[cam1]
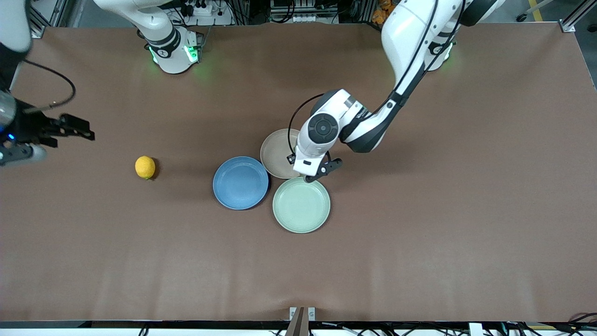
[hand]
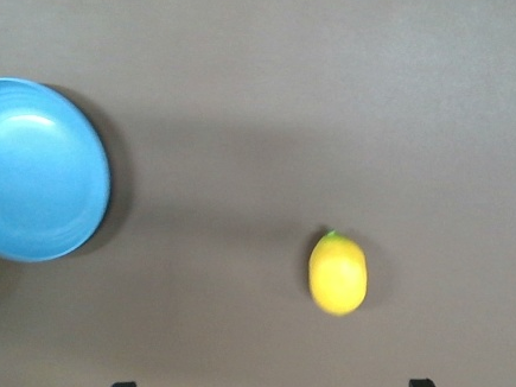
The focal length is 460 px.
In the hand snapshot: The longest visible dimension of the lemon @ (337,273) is 3 inches.
